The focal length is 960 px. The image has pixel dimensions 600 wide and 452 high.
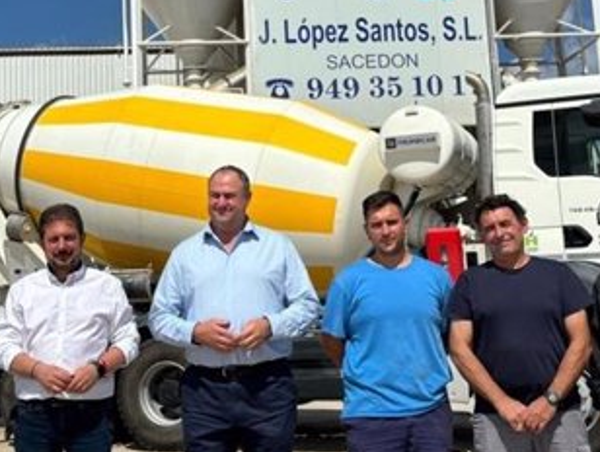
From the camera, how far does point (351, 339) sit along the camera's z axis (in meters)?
4.53

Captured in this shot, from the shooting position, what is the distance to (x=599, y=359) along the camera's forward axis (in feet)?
14.4

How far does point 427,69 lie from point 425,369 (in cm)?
713

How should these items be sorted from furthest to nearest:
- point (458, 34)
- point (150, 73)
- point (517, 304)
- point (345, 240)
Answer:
point (150, 73)
point (458, 34)
point (345, 240)
point (517, 304)

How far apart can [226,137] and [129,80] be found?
485 centimetres

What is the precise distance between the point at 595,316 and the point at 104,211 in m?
5.86

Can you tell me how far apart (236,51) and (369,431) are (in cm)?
946

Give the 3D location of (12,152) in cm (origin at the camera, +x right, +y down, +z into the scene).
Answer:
(-300, -76, 990)

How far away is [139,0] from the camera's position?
1307 cm

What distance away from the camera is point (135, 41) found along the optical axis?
12984 millimetres

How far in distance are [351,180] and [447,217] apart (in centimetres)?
155

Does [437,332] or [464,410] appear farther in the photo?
[464,410]

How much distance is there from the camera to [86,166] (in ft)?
30.8

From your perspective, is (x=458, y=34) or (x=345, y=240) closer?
(x=345, y=240)

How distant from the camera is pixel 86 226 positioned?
9459 millimetres

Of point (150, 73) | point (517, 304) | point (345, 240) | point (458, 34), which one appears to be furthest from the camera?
point (150, 73)

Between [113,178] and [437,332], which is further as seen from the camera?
[113,178]

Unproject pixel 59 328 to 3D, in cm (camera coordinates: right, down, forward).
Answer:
(-111, 47, 446)

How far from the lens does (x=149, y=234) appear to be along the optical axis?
9.19m

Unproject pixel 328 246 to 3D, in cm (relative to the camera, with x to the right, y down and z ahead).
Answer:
(25, 17, 862)

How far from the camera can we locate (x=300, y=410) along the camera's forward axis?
446 inches

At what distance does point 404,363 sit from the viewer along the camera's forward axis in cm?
444

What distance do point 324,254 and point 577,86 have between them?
9.84ft
